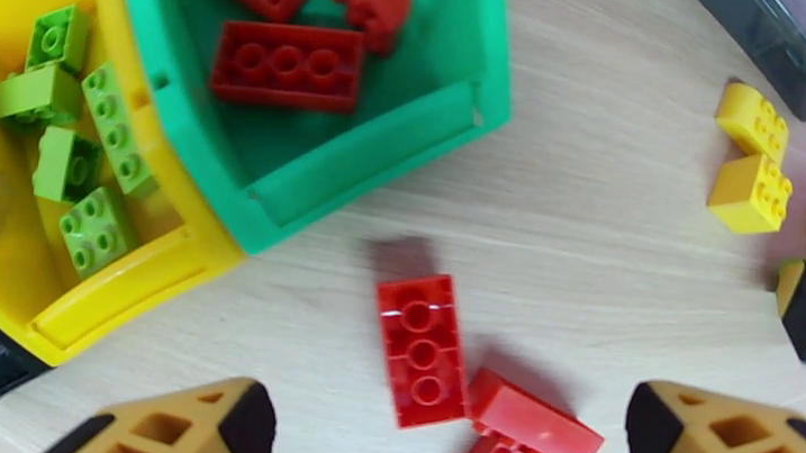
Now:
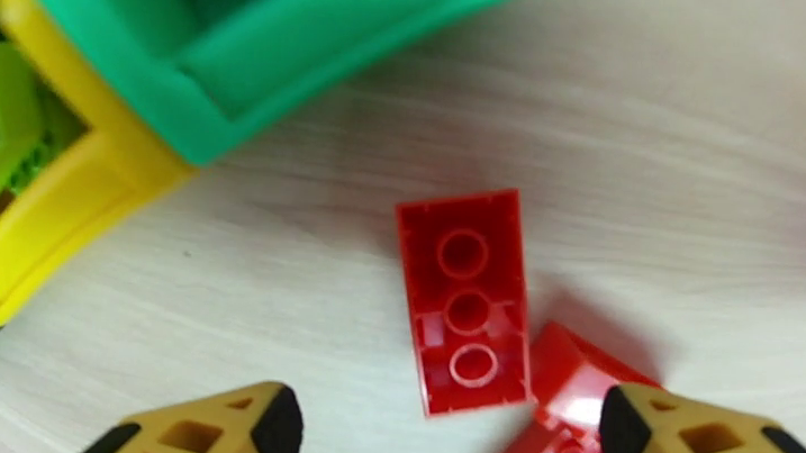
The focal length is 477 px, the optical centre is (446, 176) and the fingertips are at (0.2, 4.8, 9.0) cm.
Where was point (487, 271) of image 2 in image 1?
[435, 328]
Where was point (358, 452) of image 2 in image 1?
out of view
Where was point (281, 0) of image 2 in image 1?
[313, 158]
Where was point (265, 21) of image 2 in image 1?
[304, 171]
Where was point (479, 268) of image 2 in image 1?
[429, 325]
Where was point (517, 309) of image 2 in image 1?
[456, 352]
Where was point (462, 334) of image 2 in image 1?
[420, 369]
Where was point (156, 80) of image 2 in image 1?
[237, 202]
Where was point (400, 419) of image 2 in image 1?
[378, 442]
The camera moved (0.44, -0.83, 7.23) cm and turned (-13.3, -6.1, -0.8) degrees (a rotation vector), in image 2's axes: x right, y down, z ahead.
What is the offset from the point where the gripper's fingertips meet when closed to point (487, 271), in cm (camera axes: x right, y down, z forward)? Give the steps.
Match in image 1: (435, 328)
Lens distortion: too large to triangulate
Depth by eye: about 12.4 cm
Right of the camera = (x - centre x) * depth / focal length = (487 - 446) * 12.4 / 477 = 1.1 cm
Down from the camera = (y - centre y) * depth / focal length = (271 - 176) * 12.4 / 477 = 2.5 cm
Offset = (right, down, depth) - fingertips = (1.1, 2.5, 12.4) - (0.2, 4.8, 9.0) = (0.9, -2.3, 3.4) cm
If I closed now, would that point be between the fingertips? no
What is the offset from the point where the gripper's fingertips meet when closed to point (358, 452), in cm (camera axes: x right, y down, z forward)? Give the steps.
Match in image 1: out of view, so can't triangulate
Depth by eye: about 14.7 cm
Right of the camera: about -3.2 cm
Down from the camera: about 9.9 cm
Offset = (right, down, depth) - fingertips = (-3.2, 9.9, 14.7) - (0.2, 4.8, 9.0) = (-3.4, 5.1, 5.7) cm
If I closed now, would that point be between the fingertips? no
